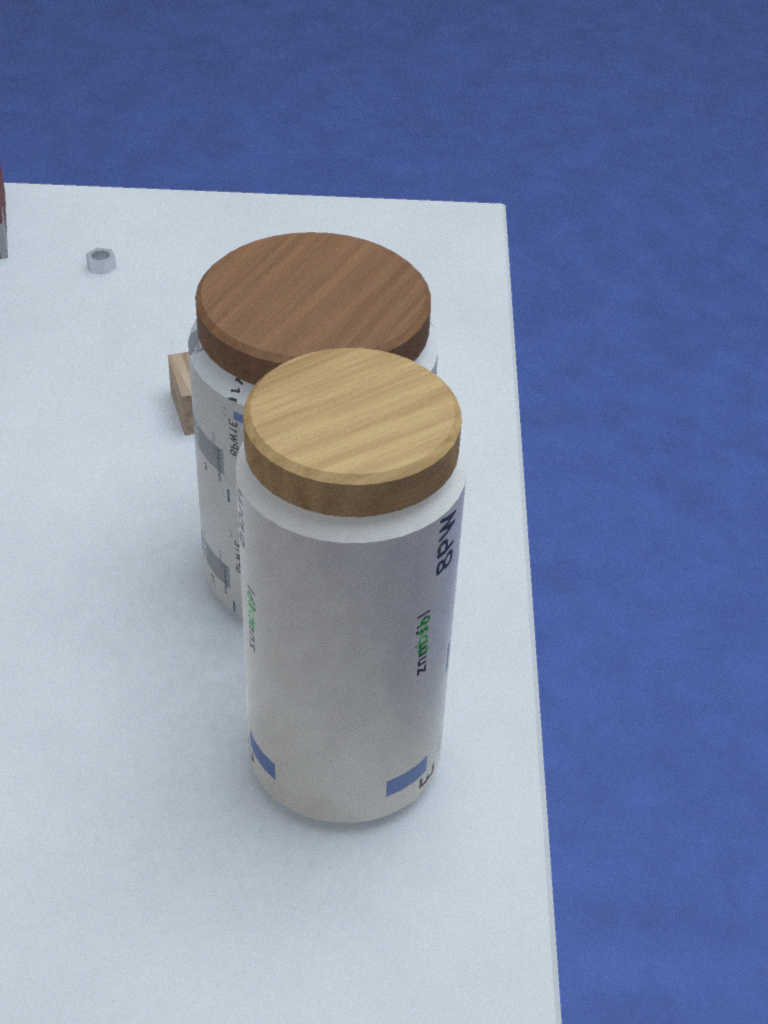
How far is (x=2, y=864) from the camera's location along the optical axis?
45.6cm

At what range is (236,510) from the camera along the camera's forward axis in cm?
49.6

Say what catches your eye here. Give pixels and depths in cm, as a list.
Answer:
- jar (348, 578): 39.1 cm

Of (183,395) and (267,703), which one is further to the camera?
(183,395)

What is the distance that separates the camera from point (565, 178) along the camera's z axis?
7.802ft

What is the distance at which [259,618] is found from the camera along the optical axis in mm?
420

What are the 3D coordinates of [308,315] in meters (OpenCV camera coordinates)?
(-0.024, -0.063, 0.466)

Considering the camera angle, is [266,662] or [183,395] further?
[183,395]

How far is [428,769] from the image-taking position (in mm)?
470

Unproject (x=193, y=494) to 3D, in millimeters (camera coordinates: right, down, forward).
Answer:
(-77, -7, 589)

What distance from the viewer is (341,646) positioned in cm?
40.9

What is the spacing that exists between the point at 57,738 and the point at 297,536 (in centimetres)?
15.6

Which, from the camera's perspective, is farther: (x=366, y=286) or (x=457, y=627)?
(x=457, y=627)

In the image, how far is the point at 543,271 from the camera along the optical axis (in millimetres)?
2167

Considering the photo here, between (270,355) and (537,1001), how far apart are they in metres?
0.209

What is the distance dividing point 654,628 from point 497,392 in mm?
1029

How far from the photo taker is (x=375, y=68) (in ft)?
8.721

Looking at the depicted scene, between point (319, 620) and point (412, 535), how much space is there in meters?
0.038
